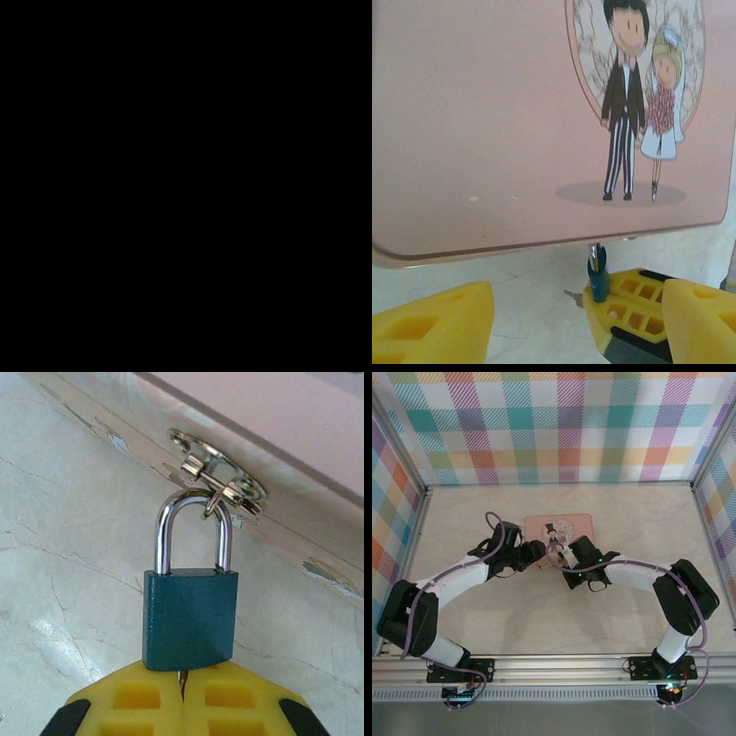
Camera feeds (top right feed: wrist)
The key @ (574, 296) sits 0.25 metres from the camera.
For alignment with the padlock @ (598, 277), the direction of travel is right.
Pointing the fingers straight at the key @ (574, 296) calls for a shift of 0.00 metres to the left and 0.12 metres down.
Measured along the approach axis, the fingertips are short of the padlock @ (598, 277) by 0.07 metres.
